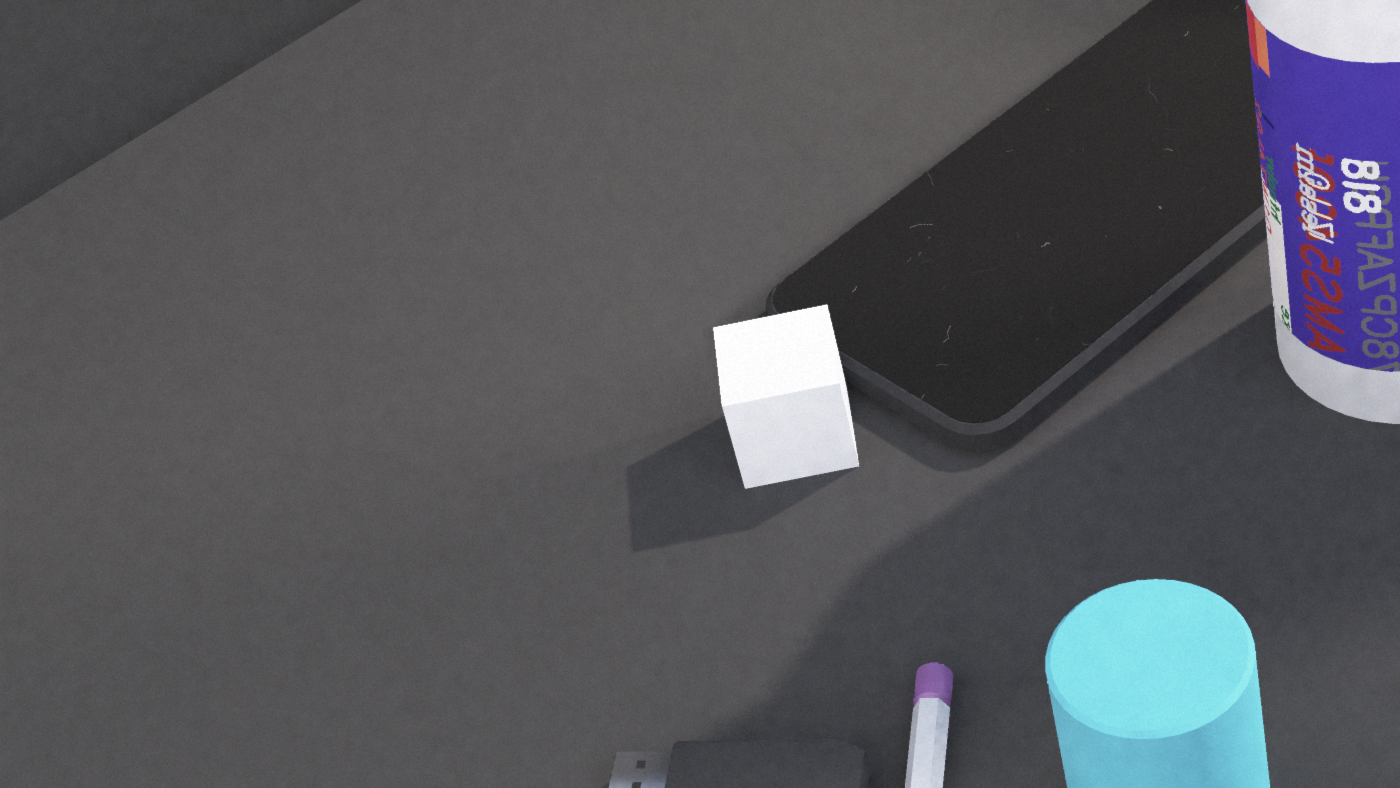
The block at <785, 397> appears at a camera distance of 58.8 cm.
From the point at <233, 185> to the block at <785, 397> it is 19.9 cm.
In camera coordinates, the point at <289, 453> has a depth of 64.3 cm.
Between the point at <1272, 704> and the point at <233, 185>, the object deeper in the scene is the point at <233, 185>.
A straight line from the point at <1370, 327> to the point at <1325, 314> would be 1.0 cm long.
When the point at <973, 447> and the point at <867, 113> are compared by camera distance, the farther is the point at <867, 113>.
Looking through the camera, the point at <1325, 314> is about 56.8 cm away.
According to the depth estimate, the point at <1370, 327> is 56.3 cm from the camera.
